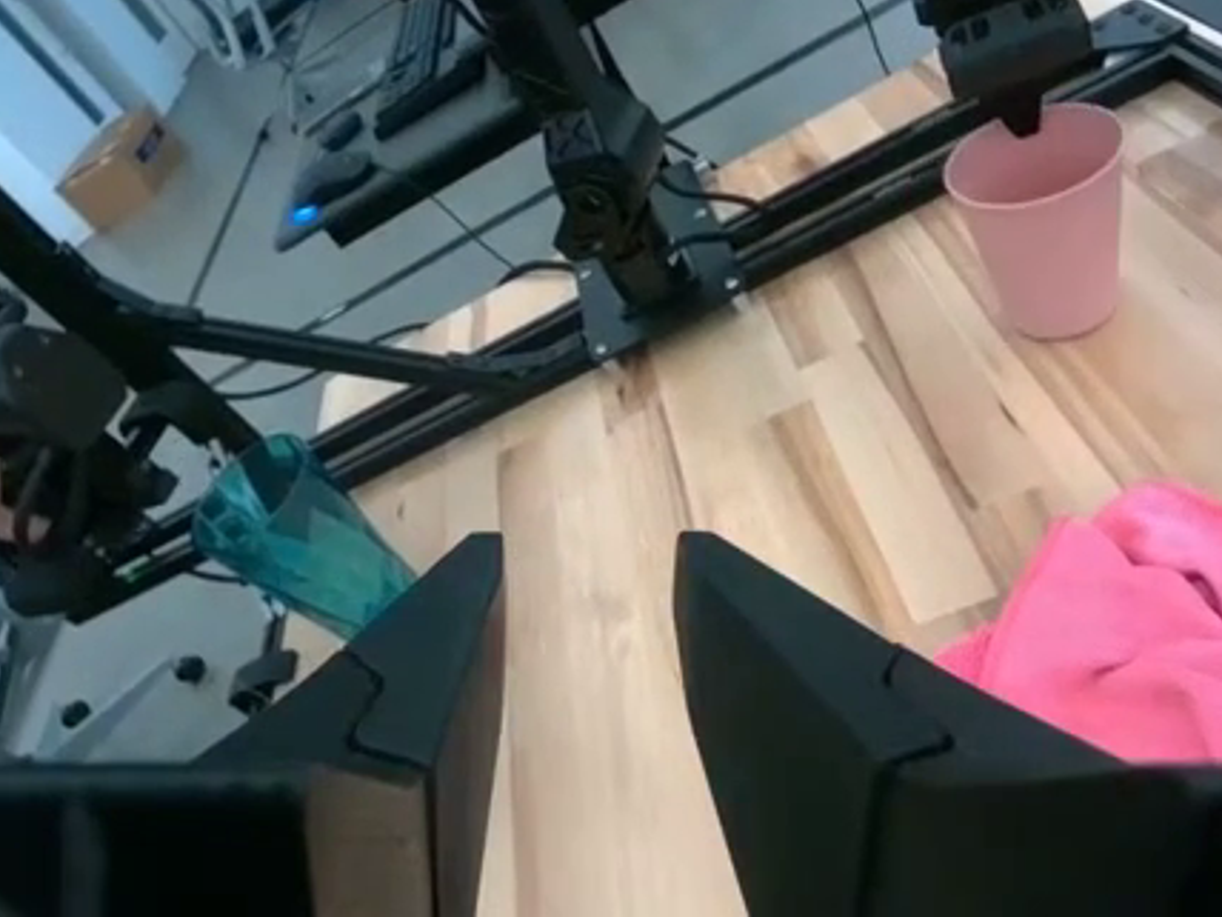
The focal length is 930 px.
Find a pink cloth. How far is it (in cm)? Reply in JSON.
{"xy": [1212, 635], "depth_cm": 35.7}
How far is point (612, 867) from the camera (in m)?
0.452
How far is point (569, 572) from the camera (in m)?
0.599
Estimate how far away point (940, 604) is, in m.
0.454
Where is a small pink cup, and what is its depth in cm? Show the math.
Pixel: (1057, 247)
Endpoints: (1033, 138), (1033, 335)
Apparent size = 335 − 138 = 197 px
Physical size ≈ 10.8 cm
Distance from the camera = focal length × physical size ÷ apparent size = 930 × 10.8 ÷ 197 = 51.0 cm
